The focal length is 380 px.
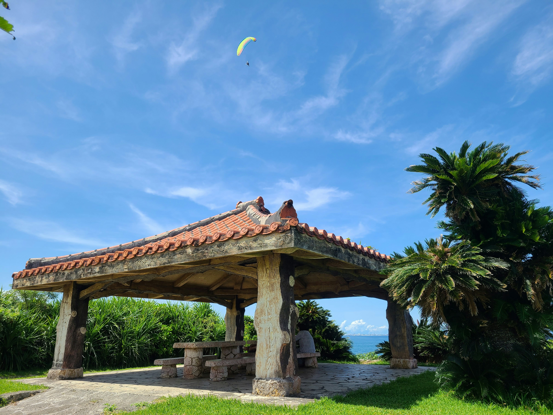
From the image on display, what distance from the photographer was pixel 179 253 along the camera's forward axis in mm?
6512

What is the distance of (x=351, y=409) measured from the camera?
200 inches

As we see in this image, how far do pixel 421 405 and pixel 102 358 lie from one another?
1080cm

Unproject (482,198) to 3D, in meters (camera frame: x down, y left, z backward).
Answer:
(-0.15, -3.36, -6.17)

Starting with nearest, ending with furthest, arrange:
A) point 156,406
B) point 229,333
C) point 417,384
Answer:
point 156,406, point 417,384, point 229,333

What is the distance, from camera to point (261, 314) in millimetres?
6199

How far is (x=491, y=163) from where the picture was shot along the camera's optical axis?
19.6 feet

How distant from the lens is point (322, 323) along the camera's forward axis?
48.5ft

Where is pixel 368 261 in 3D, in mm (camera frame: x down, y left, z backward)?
(1038, -1772, -7316)

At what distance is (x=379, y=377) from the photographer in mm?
8375

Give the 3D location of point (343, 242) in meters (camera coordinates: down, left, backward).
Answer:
(0.60, -1.15, -6.46)

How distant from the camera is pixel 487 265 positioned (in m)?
5.54

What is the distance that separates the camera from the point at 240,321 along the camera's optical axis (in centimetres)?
1209

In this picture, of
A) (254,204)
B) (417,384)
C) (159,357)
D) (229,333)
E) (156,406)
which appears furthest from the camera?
(159,357)

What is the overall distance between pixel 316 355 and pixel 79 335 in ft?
20.5

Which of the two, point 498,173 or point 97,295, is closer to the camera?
point 498,173

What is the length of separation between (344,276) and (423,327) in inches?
86.4

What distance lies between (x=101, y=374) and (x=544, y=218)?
10.6m

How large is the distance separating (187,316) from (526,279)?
13.1 meters

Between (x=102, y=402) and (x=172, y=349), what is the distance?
8735 mm

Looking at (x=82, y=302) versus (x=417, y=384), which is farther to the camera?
(x=82, y=302)

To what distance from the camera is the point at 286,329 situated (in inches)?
235

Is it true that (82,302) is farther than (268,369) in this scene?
Yes
